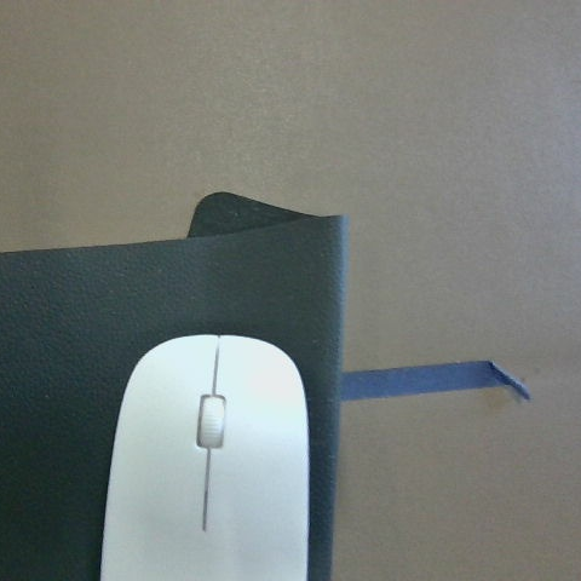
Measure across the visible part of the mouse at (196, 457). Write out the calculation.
Actual span ≈ 5.7 cm
Edge pixels: (113, 457), (308, 457)
Span in the image = 308 - 113 = 195 px
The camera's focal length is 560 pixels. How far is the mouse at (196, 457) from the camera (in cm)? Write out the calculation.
Depth = focal length · actual span / span in the image = 560 · 5.7 / 195 = 16.4 cm
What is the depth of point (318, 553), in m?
0.184
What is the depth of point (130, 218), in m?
0.202
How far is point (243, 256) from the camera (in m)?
0.199
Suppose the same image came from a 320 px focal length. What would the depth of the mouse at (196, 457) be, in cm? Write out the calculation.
Depth = focal length · actual span / span in the image = 320 · 5.7 / 195 = 9.4 cm
